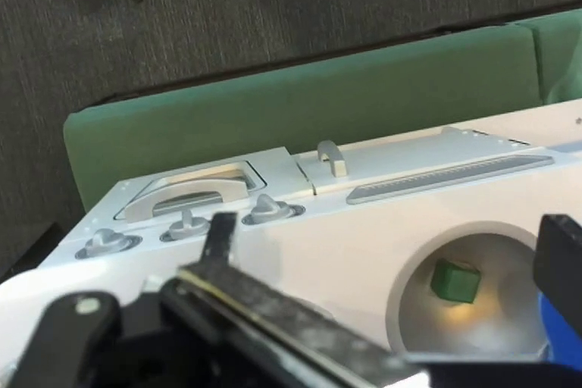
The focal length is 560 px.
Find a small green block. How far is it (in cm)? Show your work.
Location: (455, 283)
Edge pixels: (432, 276), (478, 288)
Apparent span = √((478 − 432)² + (288 − 276)²) = 48 px
Physical span ≈ 4.3 cm
Distance = focal length × physical span / apparent span = 560 × 4.3 / 48 = 50.2 cm
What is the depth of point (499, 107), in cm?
81.4
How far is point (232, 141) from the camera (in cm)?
80.1
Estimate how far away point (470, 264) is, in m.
0.486
